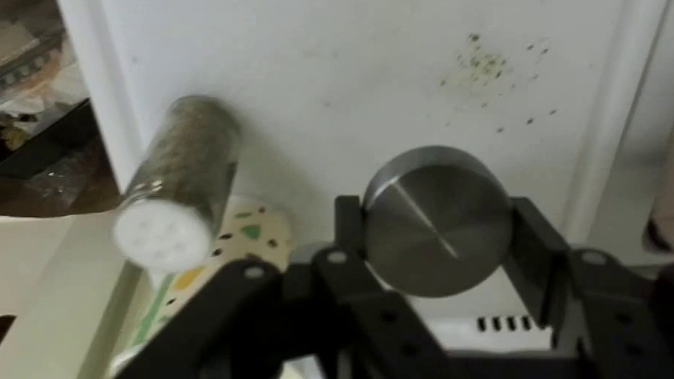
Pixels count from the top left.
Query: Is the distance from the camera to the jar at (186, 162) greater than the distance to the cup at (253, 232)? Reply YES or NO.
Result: NO
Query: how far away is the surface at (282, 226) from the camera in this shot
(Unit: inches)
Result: 12.6
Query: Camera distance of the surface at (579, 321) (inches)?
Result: 4.0
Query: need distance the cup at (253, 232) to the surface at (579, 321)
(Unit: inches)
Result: 8.5
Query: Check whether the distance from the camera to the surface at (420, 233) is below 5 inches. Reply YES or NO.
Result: NO
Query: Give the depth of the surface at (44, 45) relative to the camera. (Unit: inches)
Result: 19.3
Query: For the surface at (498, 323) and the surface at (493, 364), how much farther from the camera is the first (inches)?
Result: 11.9
